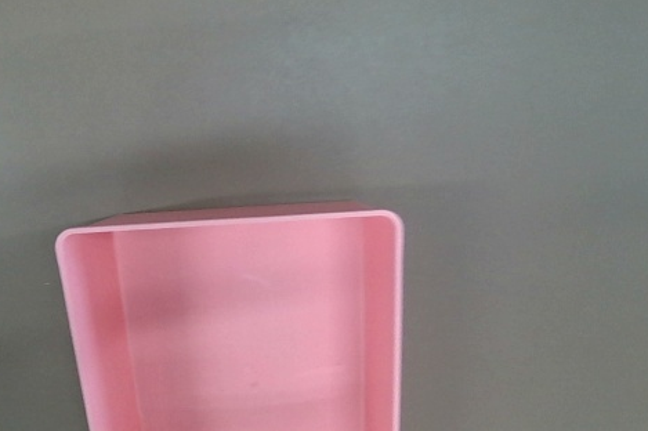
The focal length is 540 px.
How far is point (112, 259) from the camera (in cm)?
46.9
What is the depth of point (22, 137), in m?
0.441
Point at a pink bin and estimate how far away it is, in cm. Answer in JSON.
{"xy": [242, 364], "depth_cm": 50.6}
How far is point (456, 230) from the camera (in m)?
0.466
